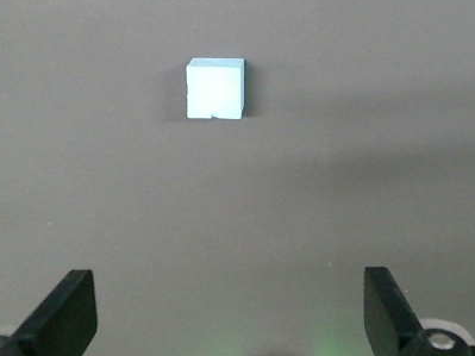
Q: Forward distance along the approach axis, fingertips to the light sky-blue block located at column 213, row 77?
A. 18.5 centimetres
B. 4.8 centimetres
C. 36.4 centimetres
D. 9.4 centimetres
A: C
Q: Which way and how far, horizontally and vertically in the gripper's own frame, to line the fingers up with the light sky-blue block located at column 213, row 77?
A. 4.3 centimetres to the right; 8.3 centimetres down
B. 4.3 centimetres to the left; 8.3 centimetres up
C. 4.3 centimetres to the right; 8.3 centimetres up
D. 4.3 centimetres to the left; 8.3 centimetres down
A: B
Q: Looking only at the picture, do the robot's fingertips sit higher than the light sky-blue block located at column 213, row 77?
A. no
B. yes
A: A
